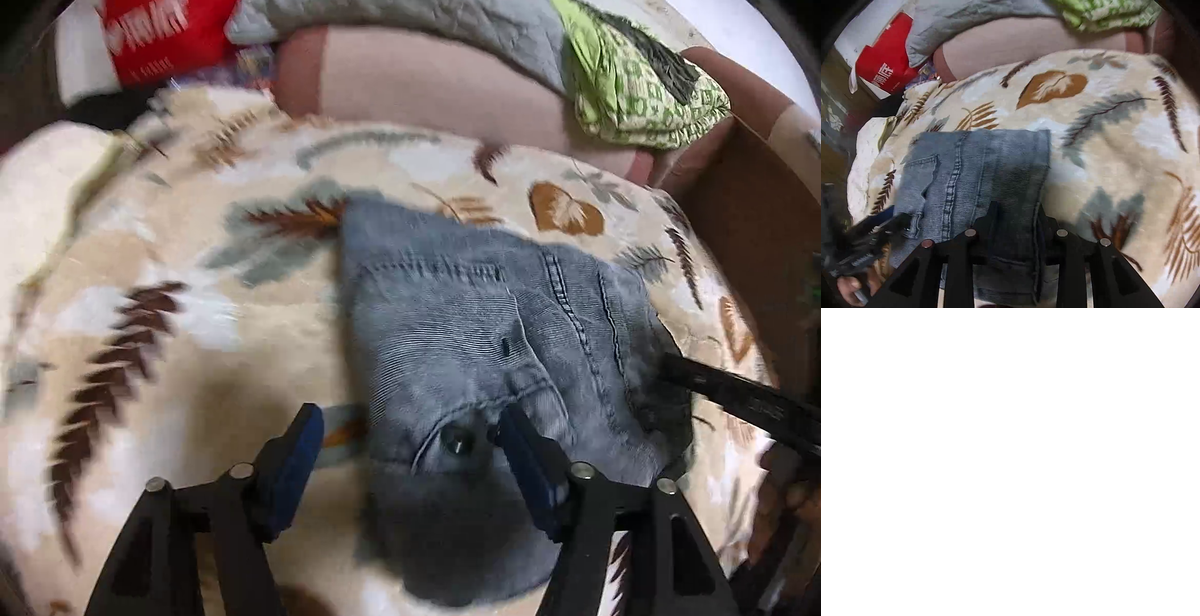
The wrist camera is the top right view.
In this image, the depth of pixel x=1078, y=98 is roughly 23.2cm.
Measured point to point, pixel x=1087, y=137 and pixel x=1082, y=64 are 26.1cm apart.
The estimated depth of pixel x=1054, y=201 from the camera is 15.7cm.
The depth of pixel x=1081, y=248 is 6.3cm.
